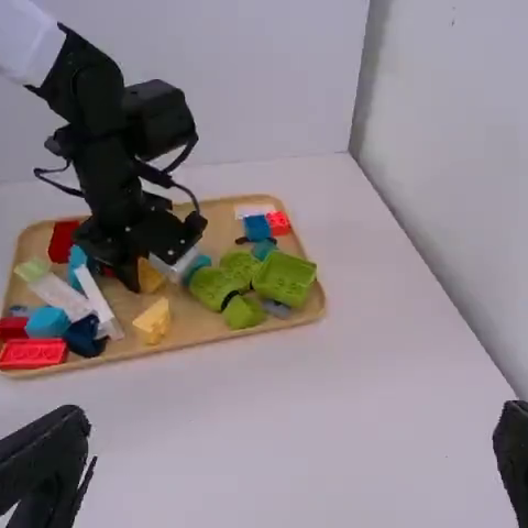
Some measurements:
1. Advance the TCP 19 centimetres along its approach direction: would it remain short of the green box-like block at (284, 279)? True or false?
true
2. Please find the distance between the tray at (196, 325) and the gripper's fingertips. I need it in cm.
43.5 centimetres
3. Could you tell me how far to the left or right the green box-like block at (284, 279) is from the fingers? I need it in cm.
left 1.2 centimetres
